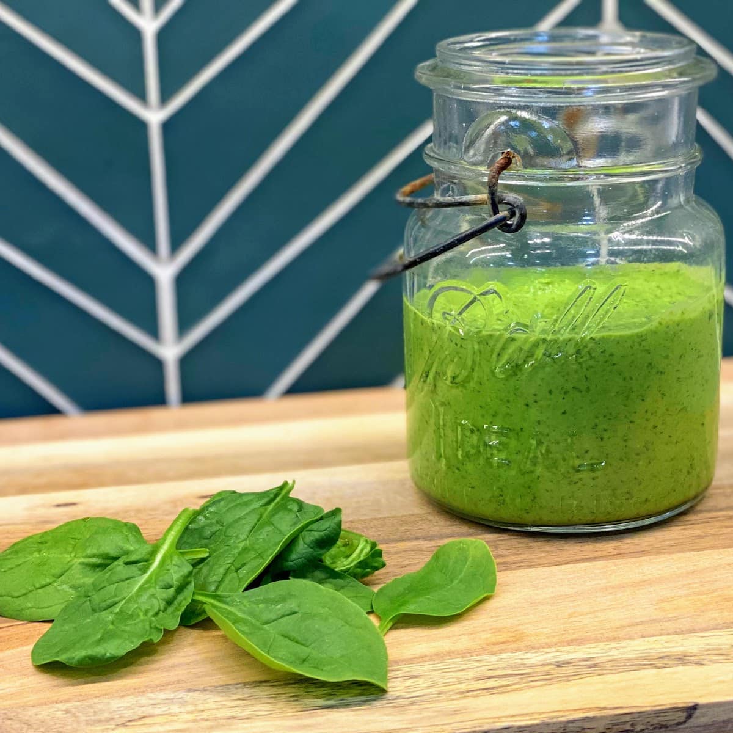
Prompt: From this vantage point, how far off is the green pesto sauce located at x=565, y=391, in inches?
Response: 16.6

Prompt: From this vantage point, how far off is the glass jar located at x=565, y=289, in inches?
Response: 16.7

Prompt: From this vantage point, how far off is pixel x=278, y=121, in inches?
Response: 20.9

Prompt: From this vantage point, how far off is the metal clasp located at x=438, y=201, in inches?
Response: 16.6

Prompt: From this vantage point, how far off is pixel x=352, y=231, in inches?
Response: 21.5

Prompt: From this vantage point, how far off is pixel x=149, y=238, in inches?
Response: 21.2

